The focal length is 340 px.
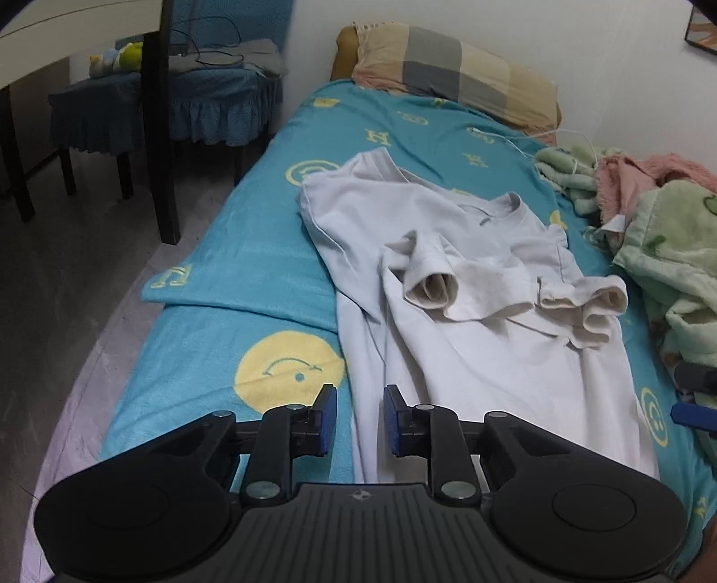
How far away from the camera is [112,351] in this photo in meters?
0.581

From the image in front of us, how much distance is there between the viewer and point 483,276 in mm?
213

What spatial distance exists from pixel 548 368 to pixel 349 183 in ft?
0.735

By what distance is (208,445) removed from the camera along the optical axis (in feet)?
0.243

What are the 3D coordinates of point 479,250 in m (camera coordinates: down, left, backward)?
(-0.056, -0.105, -0.284)

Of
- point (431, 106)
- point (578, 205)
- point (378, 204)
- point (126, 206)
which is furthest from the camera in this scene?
point (126, 206)

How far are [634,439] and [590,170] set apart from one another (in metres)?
0.654

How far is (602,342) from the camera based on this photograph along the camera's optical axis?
225mm

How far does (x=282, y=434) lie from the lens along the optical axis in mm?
84

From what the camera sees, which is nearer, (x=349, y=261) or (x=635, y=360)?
(x=349, y=261)

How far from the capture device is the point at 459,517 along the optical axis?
5.2 cm

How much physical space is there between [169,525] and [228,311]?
20.9cm

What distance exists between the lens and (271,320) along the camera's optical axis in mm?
235

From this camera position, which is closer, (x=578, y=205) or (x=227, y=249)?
(x=227, y=249)

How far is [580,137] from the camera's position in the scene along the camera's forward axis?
1.081 metres

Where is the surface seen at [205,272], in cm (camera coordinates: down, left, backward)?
(-3.5, 13.4, -26.4)

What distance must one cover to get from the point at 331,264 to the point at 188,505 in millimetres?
221

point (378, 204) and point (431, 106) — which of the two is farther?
point (431, 106)

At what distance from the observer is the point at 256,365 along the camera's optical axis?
0.687 ft

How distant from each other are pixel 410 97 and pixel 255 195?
61.6 centimetres

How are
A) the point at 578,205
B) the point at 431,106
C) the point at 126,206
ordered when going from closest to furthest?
the point at 578,205 < the point at 431,106 < the point at 126,206

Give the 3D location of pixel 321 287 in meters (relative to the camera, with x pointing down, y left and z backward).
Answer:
(-0.020, 0.032, -0.261)

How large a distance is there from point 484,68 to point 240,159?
2.699 feet
